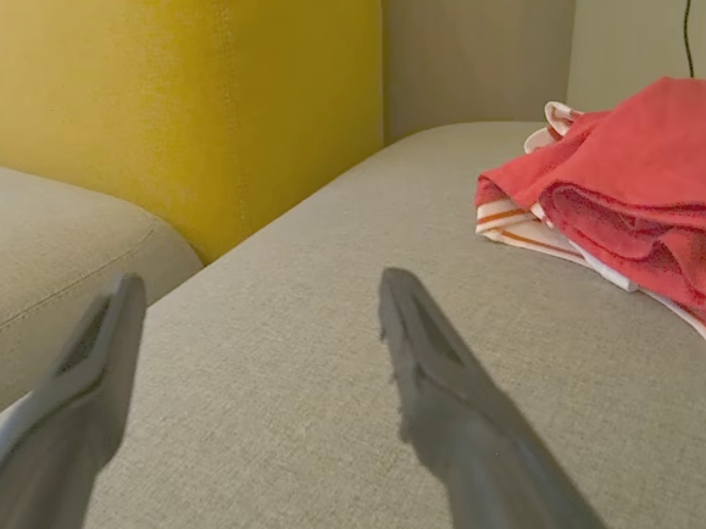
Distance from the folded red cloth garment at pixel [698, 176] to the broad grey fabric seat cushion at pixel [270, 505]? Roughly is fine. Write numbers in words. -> twenty-six centimetres
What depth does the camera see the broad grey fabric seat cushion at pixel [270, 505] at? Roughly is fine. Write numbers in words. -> twenty-two centimetres
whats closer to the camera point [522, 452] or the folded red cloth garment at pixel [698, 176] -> point [522, 452]
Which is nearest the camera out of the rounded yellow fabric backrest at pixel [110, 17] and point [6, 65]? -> the rounded yellow fabric backrest at pixel [110, 17]
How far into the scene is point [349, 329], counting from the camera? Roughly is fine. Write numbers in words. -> thirty-one centimetres
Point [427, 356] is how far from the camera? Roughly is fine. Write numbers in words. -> eight centimetres
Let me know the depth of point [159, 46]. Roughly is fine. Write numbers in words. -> fifty-five centimetres
